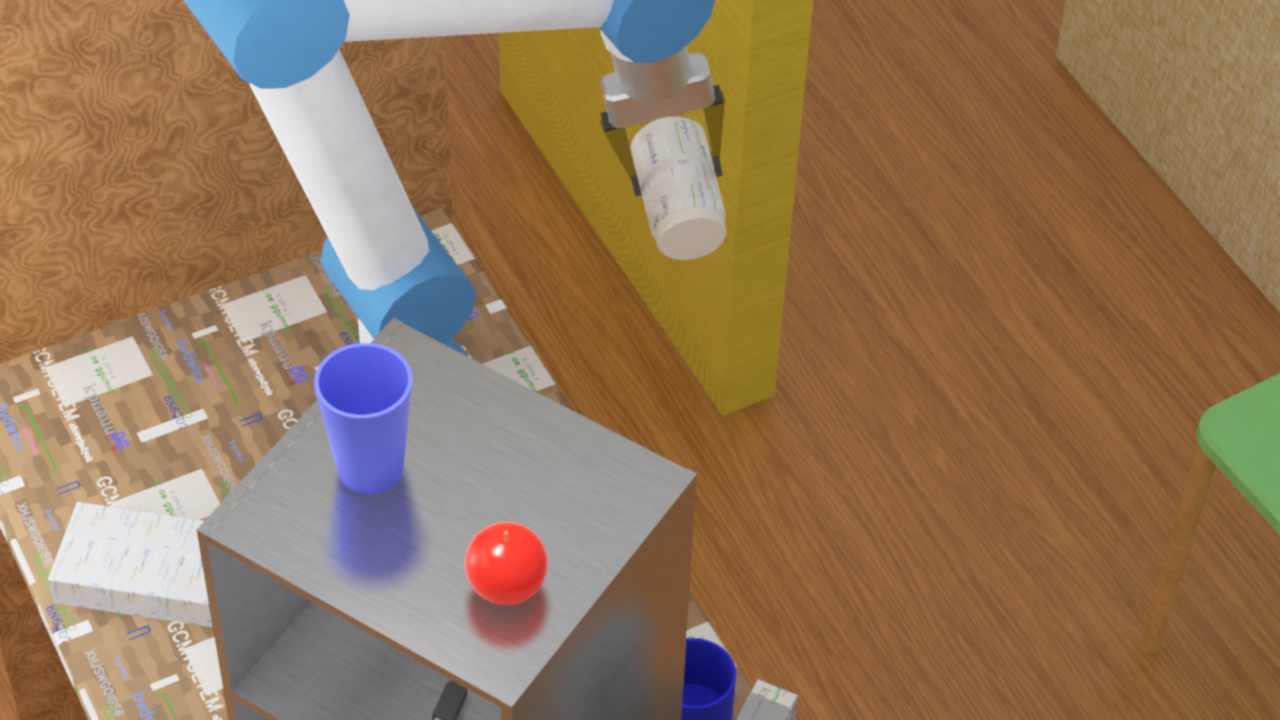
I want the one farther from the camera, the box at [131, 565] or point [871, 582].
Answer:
point [871, 582]
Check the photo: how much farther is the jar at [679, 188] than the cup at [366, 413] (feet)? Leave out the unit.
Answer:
1.9
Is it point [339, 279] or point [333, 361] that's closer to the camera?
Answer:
point [333, 361]
